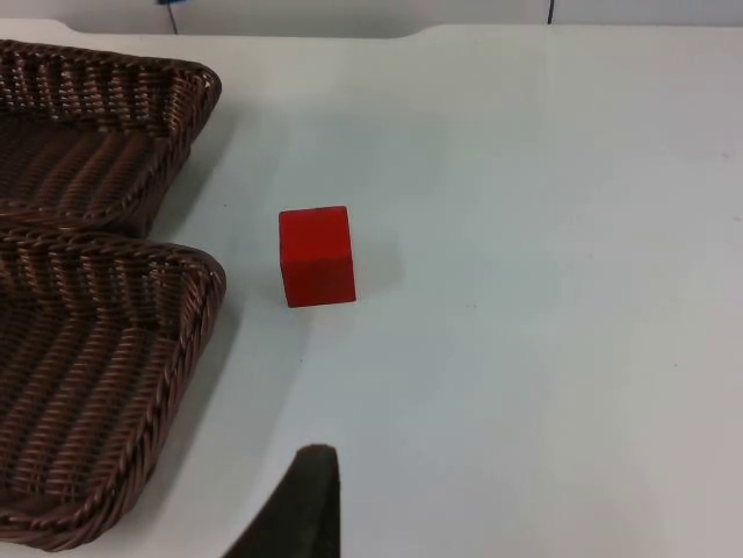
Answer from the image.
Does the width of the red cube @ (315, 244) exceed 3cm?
Yes

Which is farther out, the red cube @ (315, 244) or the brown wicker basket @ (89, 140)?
The brown wicker basket

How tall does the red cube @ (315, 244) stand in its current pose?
4.8cm

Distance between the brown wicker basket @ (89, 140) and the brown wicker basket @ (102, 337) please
21.9cm

